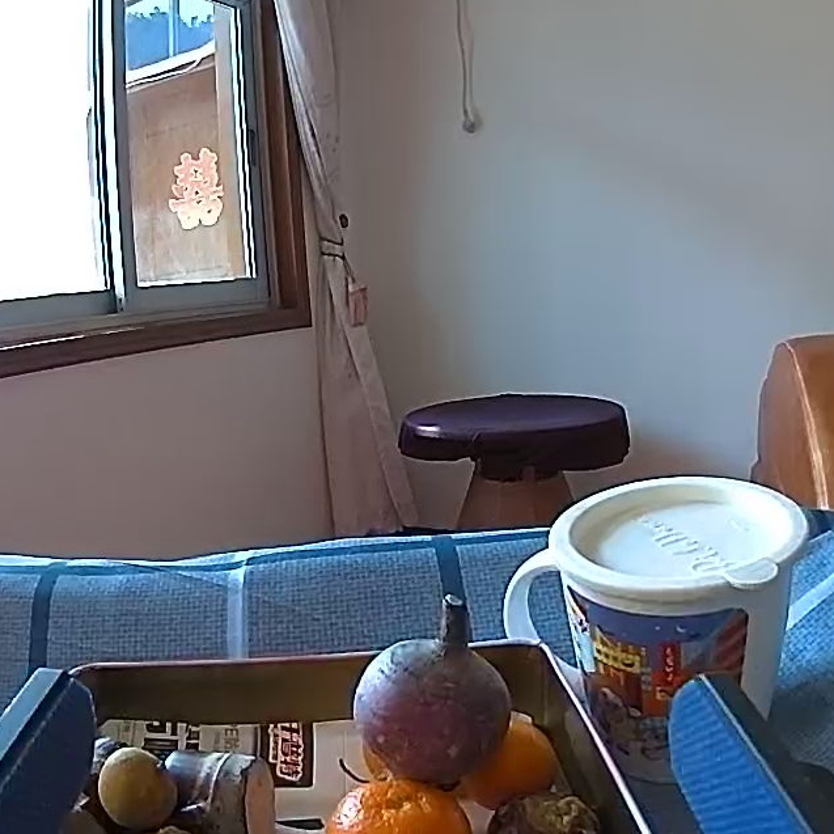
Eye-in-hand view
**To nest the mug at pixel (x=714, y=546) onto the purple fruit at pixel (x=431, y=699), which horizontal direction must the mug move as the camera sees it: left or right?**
Left

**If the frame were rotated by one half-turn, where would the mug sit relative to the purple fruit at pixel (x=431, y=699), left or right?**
Left

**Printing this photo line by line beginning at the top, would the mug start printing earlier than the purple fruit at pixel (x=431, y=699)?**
Yes

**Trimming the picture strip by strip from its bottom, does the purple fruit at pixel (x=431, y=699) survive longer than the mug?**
No

